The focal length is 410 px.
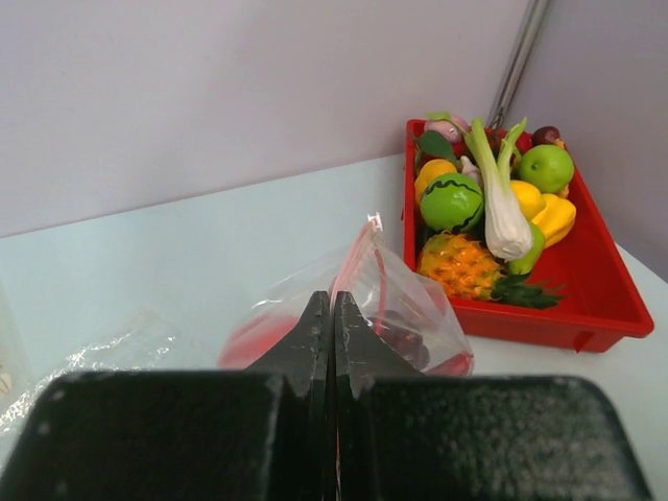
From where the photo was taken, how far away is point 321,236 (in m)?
0.629

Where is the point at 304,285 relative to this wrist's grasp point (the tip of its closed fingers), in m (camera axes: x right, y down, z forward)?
(-0.044, 0.026, 0.411)

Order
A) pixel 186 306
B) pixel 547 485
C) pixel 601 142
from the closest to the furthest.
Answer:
pixel 547 485 → pixel 186 306 → pixel 601 142

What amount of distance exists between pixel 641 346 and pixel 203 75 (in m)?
0.690

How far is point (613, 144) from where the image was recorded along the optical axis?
68.4cm

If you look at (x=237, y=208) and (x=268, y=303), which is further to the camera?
(x=237, y=208)

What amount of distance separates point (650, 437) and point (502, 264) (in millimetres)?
244

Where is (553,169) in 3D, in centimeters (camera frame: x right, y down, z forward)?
(33.0, -12.9, 61.8)

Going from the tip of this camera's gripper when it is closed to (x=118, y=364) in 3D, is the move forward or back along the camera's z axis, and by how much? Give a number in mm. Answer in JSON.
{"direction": "forward", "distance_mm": 305}

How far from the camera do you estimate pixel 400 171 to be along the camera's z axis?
2.531 feet

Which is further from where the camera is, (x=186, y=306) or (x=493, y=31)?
(x=493, y=31)

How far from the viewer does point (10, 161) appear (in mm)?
519

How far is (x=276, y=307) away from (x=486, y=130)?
19.81 inches

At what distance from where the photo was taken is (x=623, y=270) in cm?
52.1

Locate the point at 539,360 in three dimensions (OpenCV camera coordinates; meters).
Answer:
(0.251, 0.133, 0.506)

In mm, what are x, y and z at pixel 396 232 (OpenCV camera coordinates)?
(93, -34, 650)

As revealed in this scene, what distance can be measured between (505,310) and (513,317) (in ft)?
0.040

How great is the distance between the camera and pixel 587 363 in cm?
50.7

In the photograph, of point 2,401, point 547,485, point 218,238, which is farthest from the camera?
point 218,238

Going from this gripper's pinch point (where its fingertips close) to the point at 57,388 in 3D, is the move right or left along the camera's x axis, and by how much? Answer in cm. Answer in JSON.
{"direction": "left", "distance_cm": 2.2}

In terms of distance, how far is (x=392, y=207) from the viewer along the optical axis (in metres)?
0.694

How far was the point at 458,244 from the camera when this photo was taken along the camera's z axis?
493mm

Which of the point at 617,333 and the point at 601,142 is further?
the point at 601,142

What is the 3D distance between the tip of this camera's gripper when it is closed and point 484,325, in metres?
0.395

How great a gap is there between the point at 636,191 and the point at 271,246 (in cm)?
60.4

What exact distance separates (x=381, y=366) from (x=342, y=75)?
0.643 m

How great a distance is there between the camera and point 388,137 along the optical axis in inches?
30.77
